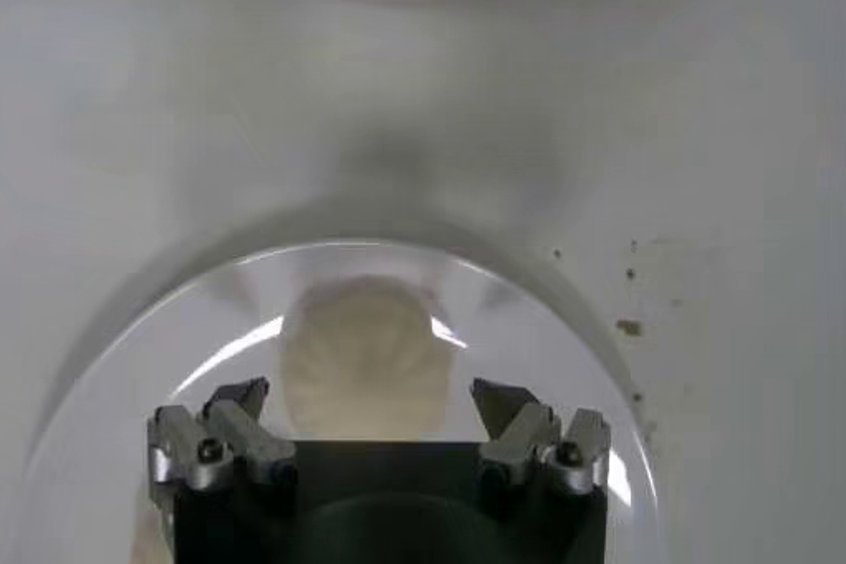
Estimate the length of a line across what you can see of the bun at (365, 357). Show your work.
Actual span ≈ 8.8 cm
Opposite edges: (280, 357), (454, 357)
Apparent span = 454 − 280 = 174 px
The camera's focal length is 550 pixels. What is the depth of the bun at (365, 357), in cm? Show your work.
Depth = focal length × actual span / apparent span = 550 × 8.8 / 174 = 27.8 cm
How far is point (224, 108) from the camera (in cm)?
28.3
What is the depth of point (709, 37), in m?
0.314
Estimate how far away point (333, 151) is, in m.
0.287
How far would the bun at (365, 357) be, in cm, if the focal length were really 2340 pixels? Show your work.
Depth = focal length × actual span / apparent span = 2340 × 8.8 / 174 = 118.3 cm
